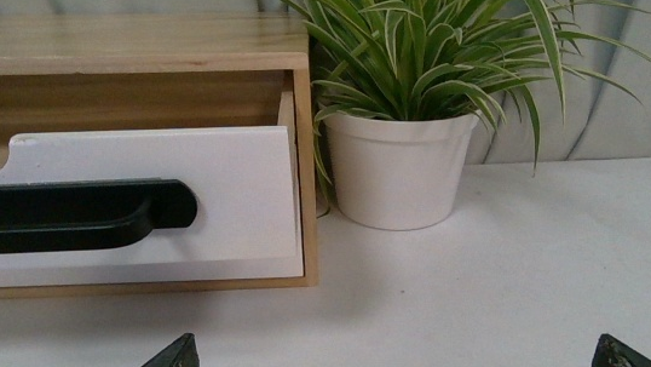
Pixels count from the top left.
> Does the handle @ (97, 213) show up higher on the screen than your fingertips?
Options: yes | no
yes
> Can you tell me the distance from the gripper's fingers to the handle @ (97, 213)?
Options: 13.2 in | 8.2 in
8.2 in
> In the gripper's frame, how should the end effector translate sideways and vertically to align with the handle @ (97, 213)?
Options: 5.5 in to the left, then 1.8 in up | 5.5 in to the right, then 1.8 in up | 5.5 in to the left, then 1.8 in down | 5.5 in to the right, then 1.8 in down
5.5 in to the left, then 1.8 in down
